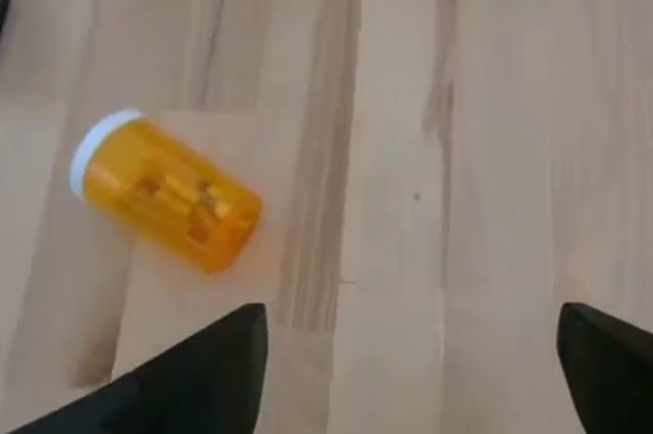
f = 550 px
[INFO] the orange bottle at 167,195 sideways distance from gripper: 0.09 m to the left
